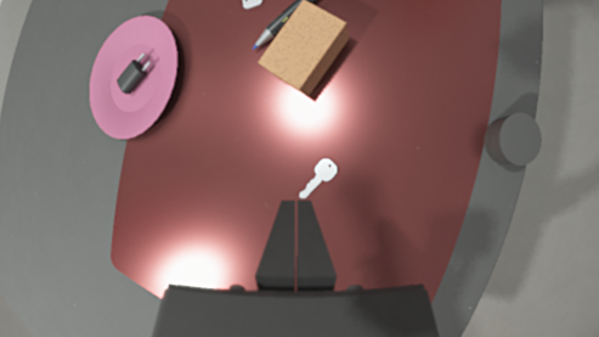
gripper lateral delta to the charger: Left 22.2 centimeters
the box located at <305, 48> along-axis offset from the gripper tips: 19.6 centimeters
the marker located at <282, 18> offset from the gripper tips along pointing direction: 25.1 centimeters
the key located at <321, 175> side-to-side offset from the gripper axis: Right 2.6 centimeters
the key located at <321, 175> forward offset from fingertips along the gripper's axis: 14.8 centimeters
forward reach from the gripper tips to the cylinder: 10.4 centimeters
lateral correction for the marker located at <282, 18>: Left 1.6 centimeters
